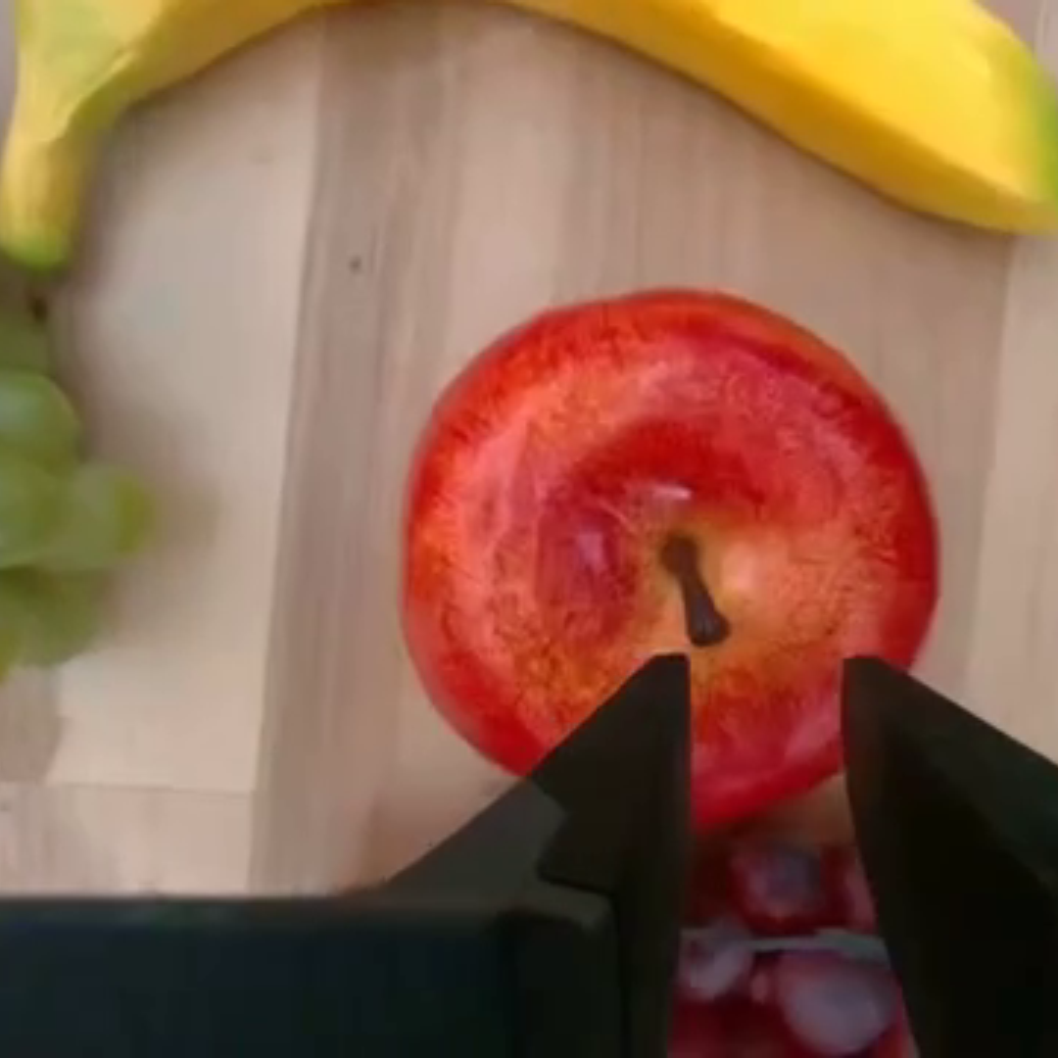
To push the banana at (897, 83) closer to the red apple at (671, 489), which way in the camera image should the gripper shove it, left or right? Format: JSON -> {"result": "left"}
A tight bounding box around the red apple must grow to also include the banana. Which side edge has to be pushed outward, the left or right one? Format: JSON -> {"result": "right"}
Scrolling through this picture from its lower end, which of the banana or the red fruit at (774, 871) do you come across first? Format: JSON -> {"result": "the red fruit"}
